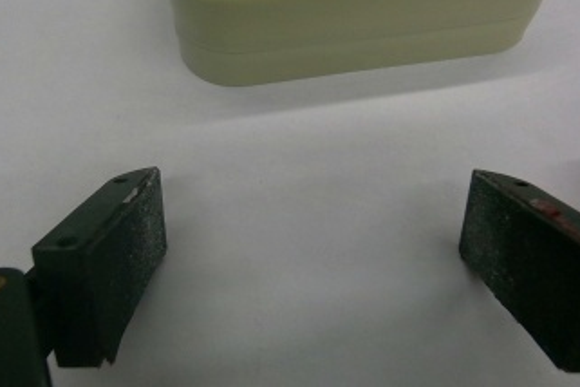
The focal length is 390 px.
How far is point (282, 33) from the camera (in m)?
0.112
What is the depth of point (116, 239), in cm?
6.9
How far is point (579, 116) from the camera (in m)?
0.122
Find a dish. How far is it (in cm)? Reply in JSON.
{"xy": [362, 15], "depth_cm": 11.1}
